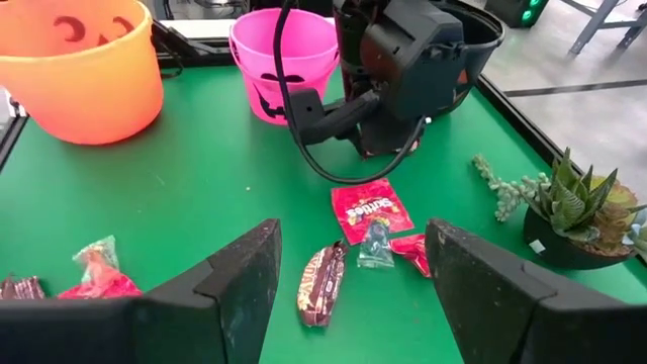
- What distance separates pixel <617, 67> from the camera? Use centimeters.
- Maybe 267.1 cm.
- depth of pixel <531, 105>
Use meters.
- The depth is 2.156 m.
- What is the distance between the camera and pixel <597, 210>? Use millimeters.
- Around 302 mm.
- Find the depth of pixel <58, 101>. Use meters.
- Close to 0.346 m.
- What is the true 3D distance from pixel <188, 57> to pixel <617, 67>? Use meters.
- Roughly 3.471 m.
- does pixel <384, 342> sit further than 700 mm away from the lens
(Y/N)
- N.
